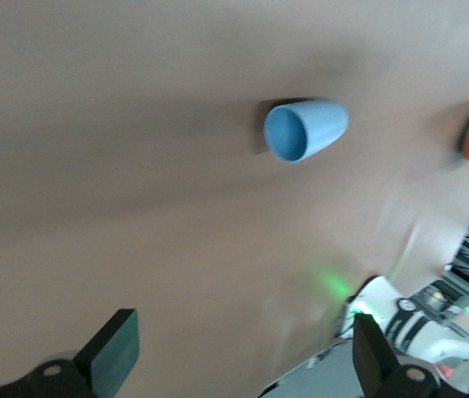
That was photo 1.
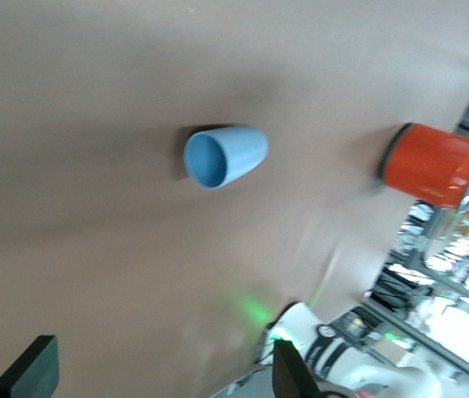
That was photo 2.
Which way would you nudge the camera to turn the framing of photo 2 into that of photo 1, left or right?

left

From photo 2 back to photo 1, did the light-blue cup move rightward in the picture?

yes

